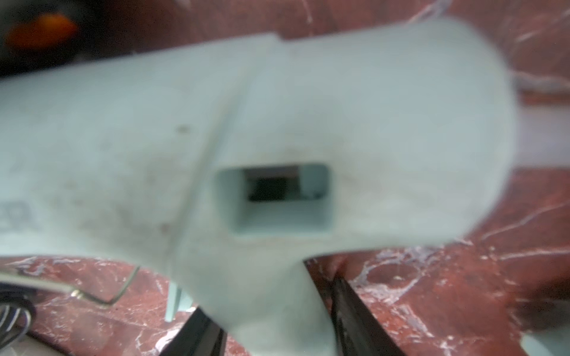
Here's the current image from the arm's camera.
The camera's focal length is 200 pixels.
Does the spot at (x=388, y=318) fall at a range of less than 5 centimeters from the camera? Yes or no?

No.

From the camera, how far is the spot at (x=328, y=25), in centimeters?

About 5.3 centimeters.

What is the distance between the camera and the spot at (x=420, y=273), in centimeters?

About 8.8 centimeters.

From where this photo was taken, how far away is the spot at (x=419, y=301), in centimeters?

About 9.5 centimeters.

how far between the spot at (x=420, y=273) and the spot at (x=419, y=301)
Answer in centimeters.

About 1.8 centimeters.

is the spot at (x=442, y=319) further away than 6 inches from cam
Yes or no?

No.

